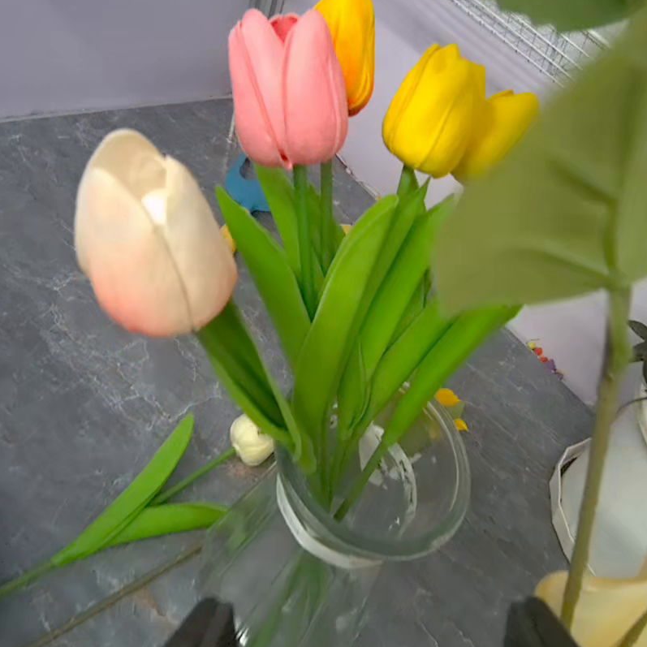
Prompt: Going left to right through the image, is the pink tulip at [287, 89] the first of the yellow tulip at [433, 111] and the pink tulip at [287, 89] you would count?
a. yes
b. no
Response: a

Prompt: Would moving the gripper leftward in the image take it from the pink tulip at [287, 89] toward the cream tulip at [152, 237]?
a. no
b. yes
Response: b

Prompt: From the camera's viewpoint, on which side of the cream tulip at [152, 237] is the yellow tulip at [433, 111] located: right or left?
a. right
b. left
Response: a

